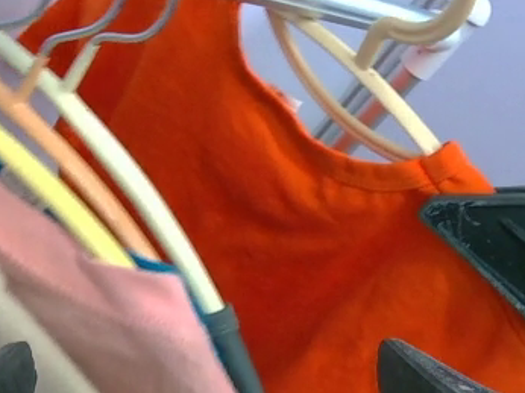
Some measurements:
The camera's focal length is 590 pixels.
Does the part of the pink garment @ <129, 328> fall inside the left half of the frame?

Yes

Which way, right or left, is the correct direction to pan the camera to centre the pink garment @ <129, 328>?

Left

